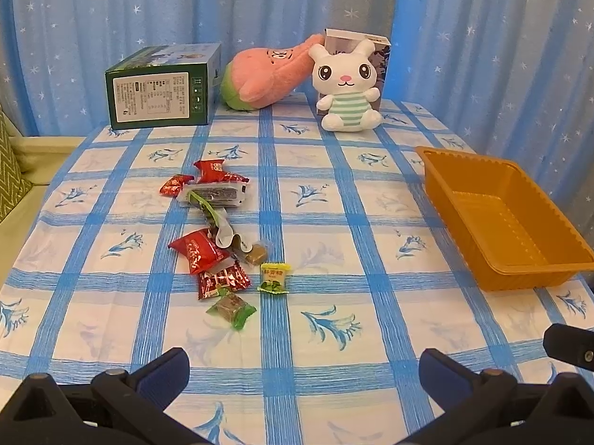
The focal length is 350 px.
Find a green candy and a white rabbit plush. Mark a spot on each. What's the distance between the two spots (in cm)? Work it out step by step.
Green candy: pixel (231, 310), depth ≈ 32.8 cm
White rabbit plush: pixel (348, 92), depth ≈ 61.1 cm
Difference across the image ≈ 40.0 cm
Depth difference = 61.1 - 32.8 = 28.3 cm
Distance = √(difference across the image² + depth difference²) = √(40.0² + 28.3²) = 49.0 cm
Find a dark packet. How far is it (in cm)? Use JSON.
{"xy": [216, 195], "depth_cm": 44.3}
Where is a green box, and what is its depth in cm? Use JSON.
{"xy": [163, 91], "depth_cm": 57.4}
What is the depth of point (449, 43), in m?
0.760
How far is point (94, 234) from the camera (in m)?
0.399
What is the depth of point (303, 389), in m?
0.294
